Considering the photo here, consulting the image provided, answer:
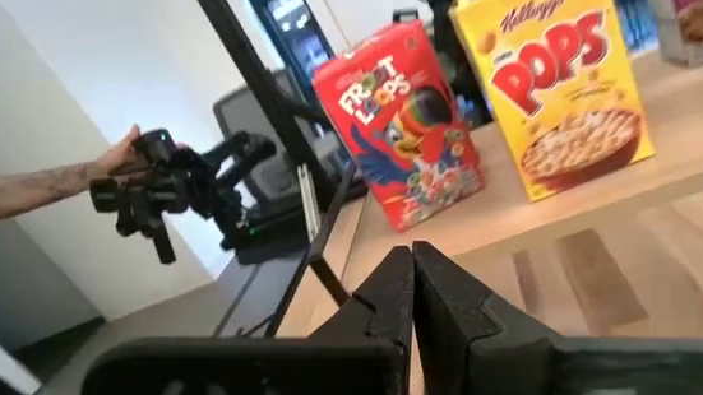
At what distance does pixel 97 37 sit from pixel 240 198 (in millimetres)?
2448

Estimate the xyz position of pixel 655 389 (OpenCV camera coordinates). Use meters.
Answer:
(0.026, 0.017, 0.034)

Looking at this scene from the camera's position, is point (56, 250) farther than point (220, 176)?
Yes

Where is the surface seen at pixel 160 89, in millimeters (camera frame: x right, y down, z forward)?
(-1328, -752, 2909)

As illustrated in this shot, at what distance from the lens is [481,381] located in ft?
0.177

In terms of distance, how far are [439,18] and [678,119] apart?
0.337m

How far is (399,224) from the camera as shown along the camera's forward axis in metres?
0.294

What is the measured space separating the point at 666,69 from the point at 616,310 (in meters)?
0.197

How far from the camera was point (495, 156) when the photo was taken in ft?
1.076

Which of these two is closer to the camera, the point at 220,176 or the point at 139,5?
the point at 220,176

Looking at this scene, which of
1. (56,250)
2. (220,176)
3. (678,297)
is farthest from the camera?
(56,250)

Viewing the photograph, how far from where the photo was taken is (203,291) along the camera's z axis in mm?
3241

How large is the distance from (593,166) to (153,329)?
11.194 ft

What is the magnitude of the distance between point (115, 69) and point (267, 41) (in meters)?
1.262

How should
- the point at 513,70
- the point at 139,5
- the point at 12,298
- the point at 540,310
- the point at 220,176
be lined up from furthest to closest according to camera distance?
the point at 12,298 → the point at 139,5 → the point at 220,176 → the point at 540,310 → the point at 513,70

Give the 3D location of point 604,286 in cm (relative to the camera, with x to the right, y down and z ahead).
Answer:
(22.3, 7.8, 35.5)

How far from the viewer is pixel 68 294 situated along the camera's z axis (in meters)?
3.668

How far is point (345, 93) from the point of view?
262mm

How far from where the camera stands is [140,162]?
84.8 centimetres

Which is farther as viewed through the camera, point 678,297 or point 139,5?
point 139,5

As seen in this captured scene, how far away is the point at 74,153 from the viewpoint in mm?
2871

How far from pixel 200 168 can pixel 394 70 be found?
2.390 ft

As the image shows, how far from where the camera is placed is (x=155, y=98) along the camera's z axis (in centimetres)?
290.1
